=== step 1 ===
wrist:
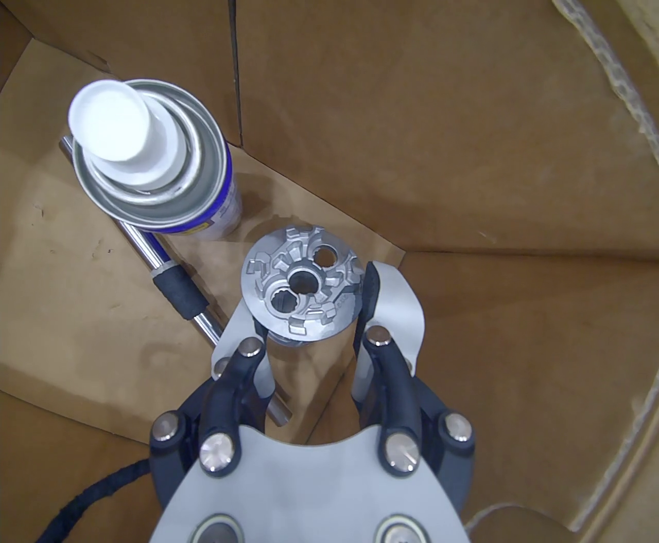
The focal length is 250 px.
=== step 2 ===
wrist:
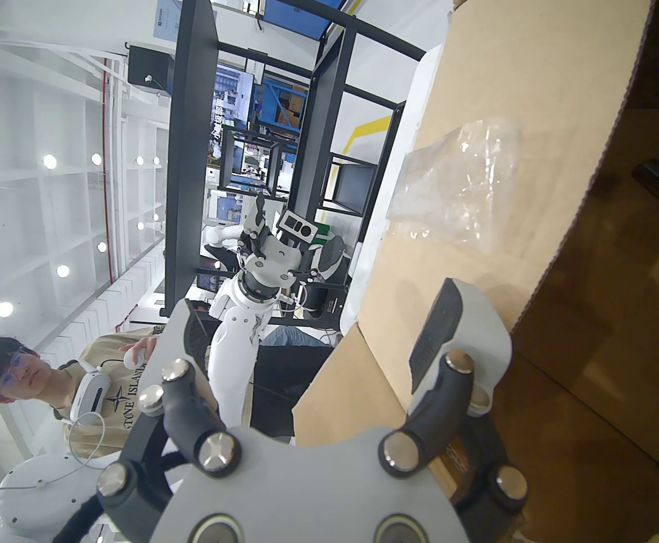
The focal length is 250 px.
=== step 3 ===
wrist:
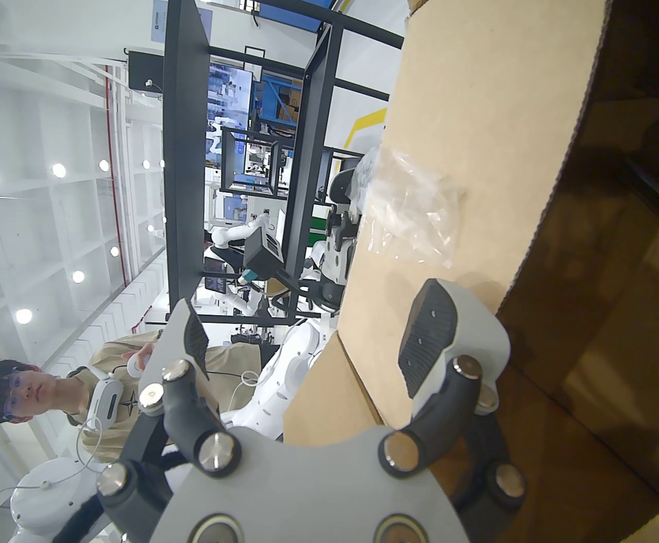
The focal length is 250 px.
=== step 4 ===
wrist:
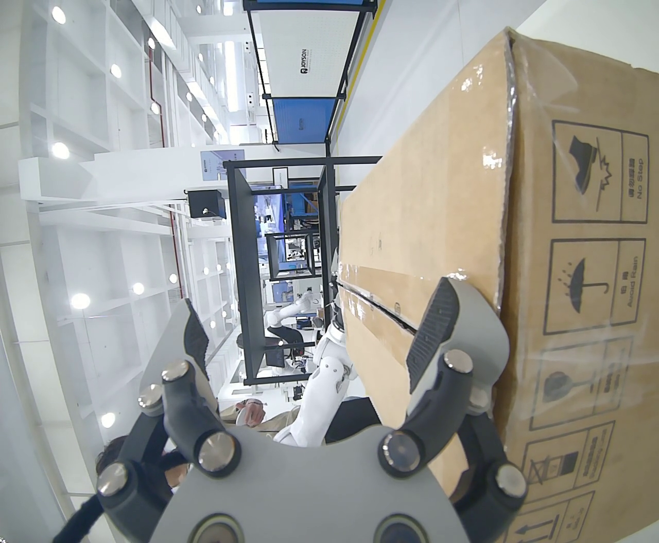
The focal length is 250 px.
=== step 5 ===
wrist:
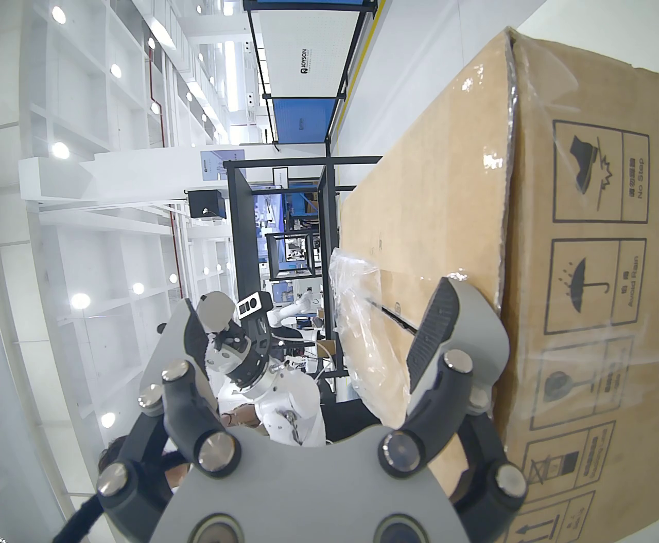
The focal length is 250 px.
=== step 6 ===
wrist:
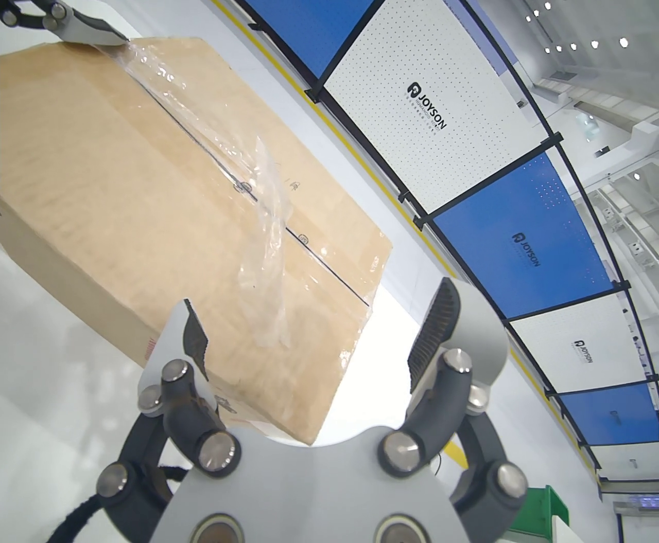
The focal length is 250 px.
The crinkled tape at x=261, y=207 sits 20 centimeters from the camera.
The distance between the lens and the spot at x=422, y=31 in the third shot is 12 centimeters.
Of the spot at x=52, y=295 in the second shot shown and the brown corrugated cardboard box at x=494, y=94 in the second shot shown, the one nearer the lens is the brown corrugated cardboard box at x=494, y=94 in the second shot shown.
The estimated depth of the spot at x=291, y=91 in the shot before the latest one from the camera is 316 centimeters.
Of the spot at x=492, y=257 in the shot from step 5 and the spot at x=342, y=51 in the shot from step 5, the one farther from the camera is the spot at x=342, y=51 in the shot from step 5.
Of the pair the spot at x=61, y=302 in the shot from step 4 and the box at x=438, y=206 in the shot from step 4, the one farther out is the spot at x=61, y=302 in the shot from step 4.
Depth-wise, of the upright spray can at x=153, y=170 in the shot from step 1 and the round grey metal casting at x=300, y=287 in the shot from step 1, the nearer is the upright spray can.
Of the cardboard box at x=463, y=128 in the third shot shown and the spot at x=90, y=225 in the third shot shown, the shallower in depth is the cardboard box at x=463, y=128 in the third shot shown.
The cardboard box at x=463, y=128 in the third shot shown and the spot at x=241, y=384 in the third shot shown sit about 93 centimeters from each other.
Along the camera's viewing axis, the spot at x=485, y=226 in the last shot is 218 centimeters out.
